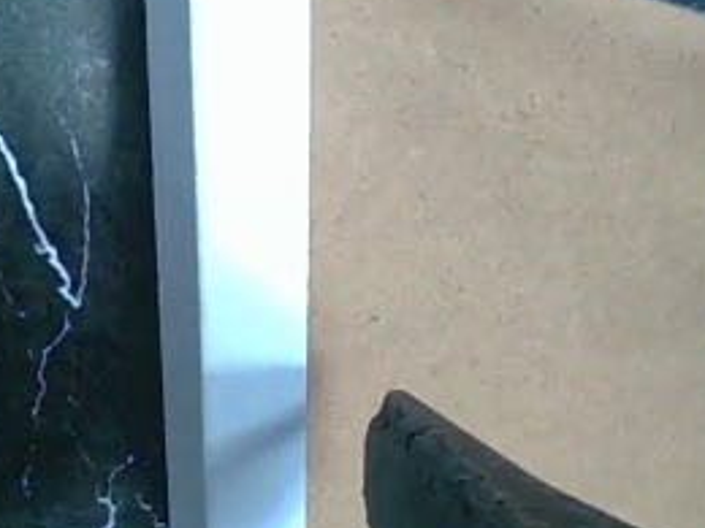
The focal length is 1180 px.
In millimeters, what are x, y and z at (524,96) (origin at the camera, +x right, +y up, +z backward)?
(22, 22, -163)

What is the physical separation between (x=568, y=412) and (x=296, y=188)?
6.6 cm

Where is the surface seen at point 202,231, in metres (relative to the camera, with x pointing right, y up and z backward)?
(-0.019, 0.004, -0.144)

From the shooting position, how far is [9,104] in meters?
0.137

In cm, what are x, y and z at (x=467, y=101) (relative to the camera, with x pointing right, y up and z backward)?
(1.4, 2.1, -15.9)

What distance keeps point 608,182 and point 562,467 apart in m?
0.047

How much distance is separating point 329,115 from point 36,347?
0.048 meters

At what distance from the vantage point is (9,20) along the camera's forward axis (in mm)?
134

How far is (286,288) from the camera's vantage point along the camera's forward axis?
0.152m

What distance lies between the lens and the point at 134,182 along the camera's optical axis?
0.149 metres

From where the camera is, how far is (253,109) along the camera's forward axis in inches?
5.58

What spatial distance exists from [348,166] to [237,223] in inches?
0.67

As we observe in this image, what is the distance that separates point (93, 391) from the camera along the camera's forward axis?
0.515ft

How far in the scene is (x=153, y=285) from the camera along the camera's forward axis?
15.6 centimetres

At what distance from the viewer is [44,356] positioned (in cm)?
15.1

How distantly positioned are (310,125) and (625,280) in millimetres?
62

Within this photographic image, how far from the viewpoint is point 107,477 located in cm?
16.3

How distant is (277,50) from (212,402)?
4.6 centimetres
